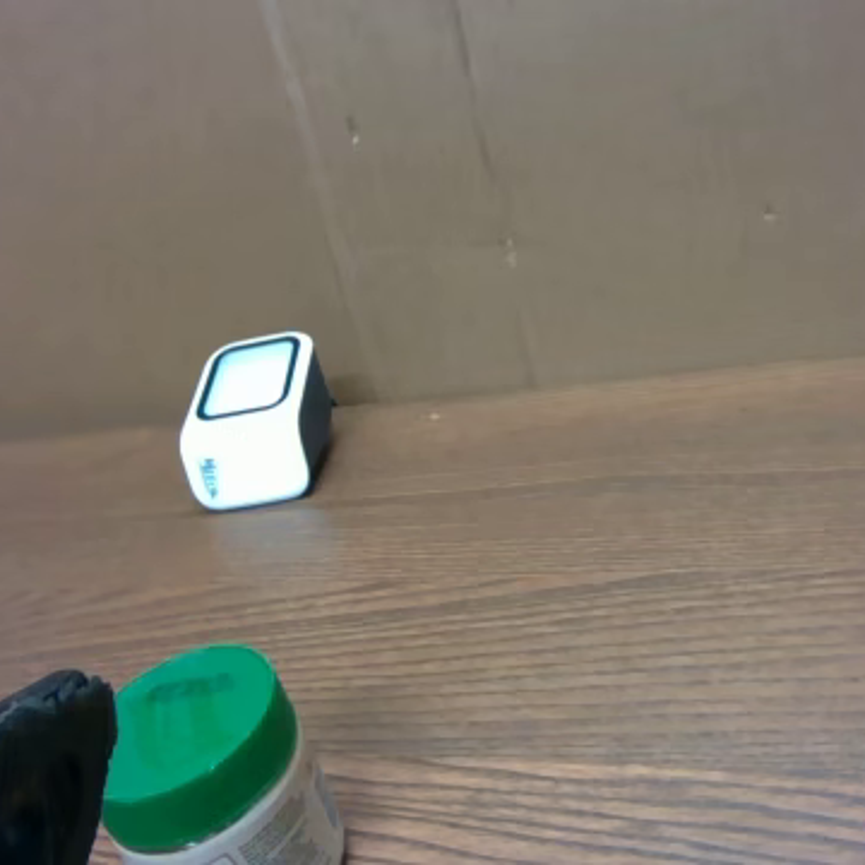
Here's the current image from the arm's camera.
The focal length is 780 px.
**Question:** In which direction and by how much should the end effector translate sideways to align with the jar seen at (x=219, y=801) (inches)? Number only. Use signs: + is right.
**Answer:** -3.5

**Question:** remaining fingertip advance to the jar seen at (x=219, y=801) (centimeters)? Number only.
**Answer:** 9.5

